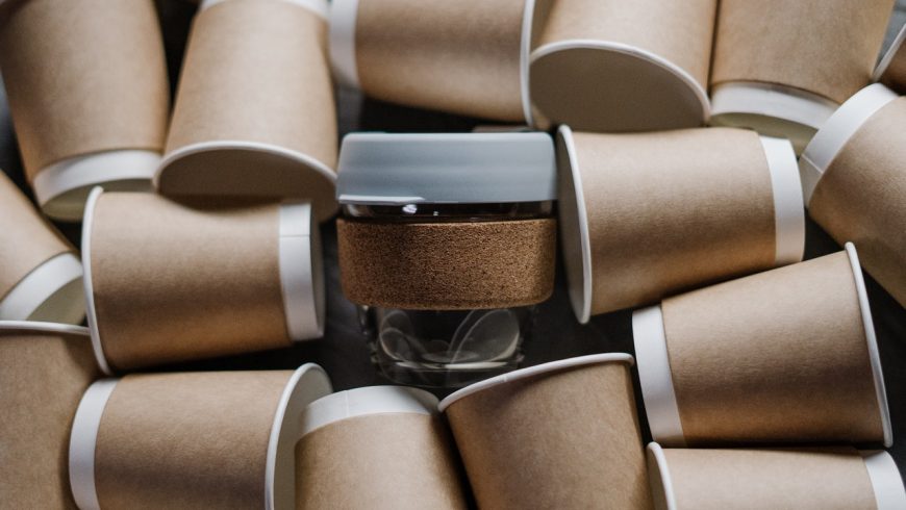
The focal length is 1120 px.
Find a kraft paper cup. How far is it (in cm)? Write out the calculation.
Position in the image: (765, 360)
Endpoints: (638, 373), (876, 350)
Span in pixels = √((876 − 638)² + (373 − 350)²) = 239 px
True span ≈ 9.4 cm
Distance = focal length × true span ÷ span in pixels = 1120 × 9.4 ÷ 239 = 44.1 cm
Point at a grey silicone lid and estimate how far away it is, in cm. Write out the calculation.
Position in the image: (447, 168)
Endpoints: (338, 170), (553, 168)
Span in pixels = √((553 − 338)² + (170 − 168)²) = 215 px
True span ≈ 8.5 cm
Distance = focal length × true span ÷ span in pixels = 1120 × 8.5 ÷ 215 = 44.3 cm
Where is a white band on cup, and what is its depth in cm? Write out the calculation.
Position in the image: (656, 377)
Endpoints: (644, 308), (669, 445)
Span in pixels = √((669 − 644)² + (445 − 308)²) = 139 px
True span ≈ 5.7 cm
Distance = focal length × true span ÷ span in pixels = 1120 × 5.7 ÷ 139 = 45.9 cm
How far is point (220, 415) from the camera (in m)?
0.462
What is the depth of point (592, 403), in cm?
43.7
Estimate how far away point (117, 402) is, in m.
0.475
